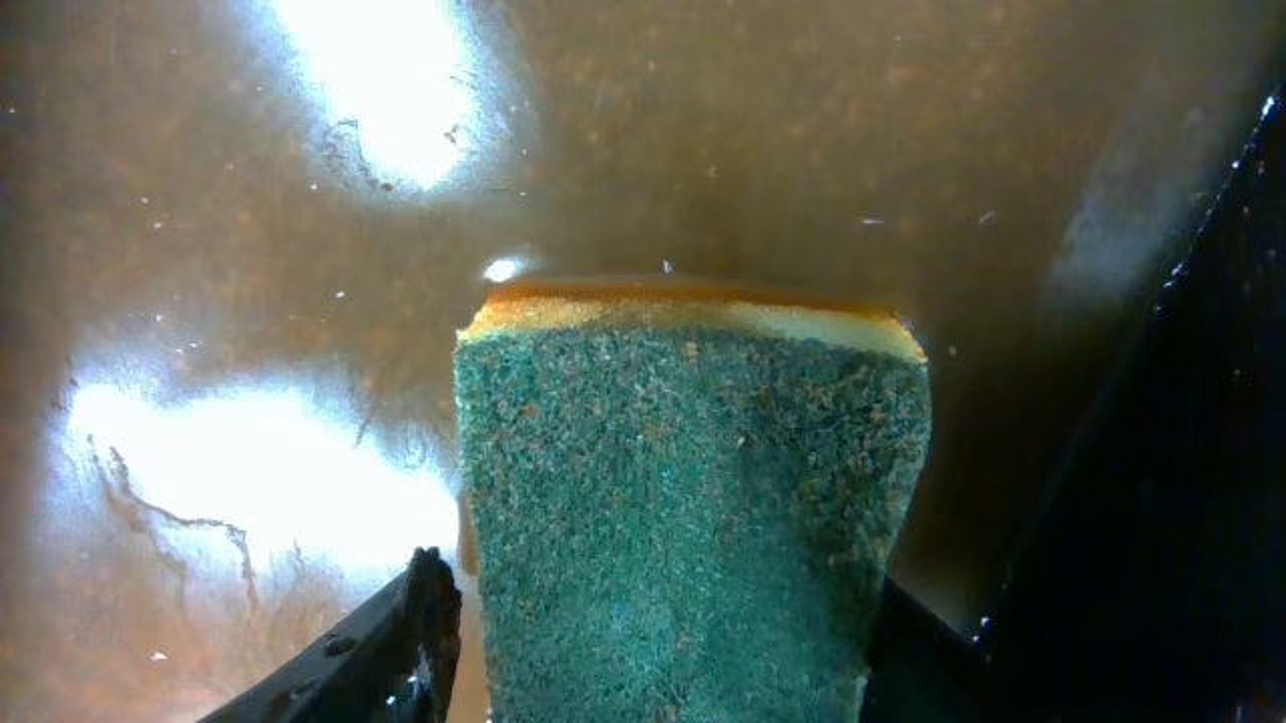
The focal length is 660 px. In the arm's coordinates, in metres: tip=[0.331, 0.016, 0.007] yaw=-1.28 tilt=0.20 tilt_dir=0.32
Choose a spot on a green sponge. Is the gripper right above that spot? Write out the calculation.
Green sponge: pixel (692, 511)
Going straight down, the gripper lands at: (635, 593)
Gap right in the picture ≈ 0.007 m
Gap up in the picture ≈ 0.020 m
Picture right, in the arm's axes = (cos(yaw), sin(yaw)) = (cos(-1.28), sin(-1.28)) = (0.287, -0.958)
Picture up, in the arm's axes = (-sin(yaw), cos(yaw)) = (0.958, 0.287)
Move = gap right × picture right + gap up × picture up = 0.007 × (0.287, -0.958) + 0.020 × (0.958, 0.287) = (0.021, -0.001) m
Goal = tip + move = (0.331, 0.016) + (0.021, -0.001) = (0.352, 0.015) m
Length of the move = √(0.021² + (-0.001)²) = 0.021 m
Lined up (within 0.02 m)? 0.021 ≥ 0.02, so no
